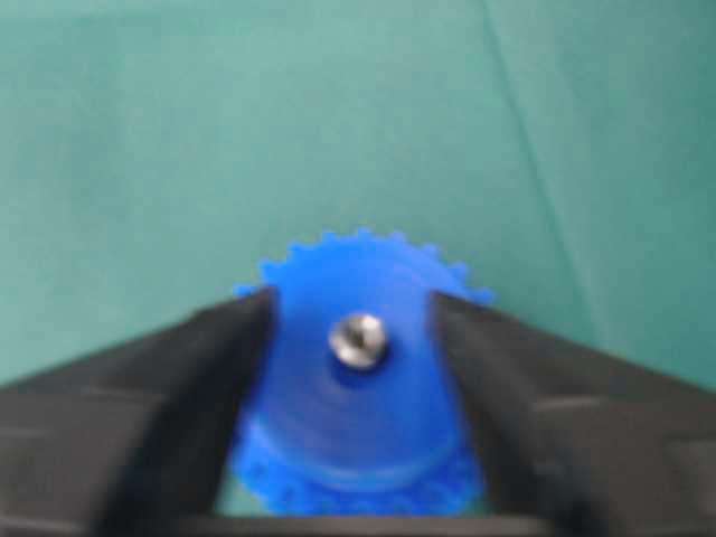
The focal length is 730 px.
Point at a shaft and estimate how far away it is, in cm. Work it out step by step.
Location: (358, 339)
Opposite edges: (329, 341), (386, 341)
Apparent size = 386 - 329 = 57 px
Actual size: about 1.3 cm
Distance = focal length * actual size / apparent size = 730 * 1.3 / 57 = 16.6 cm
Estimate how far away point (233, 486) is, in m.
0.20
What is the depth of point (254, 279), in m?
0.22
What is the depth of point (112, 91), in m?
0.26
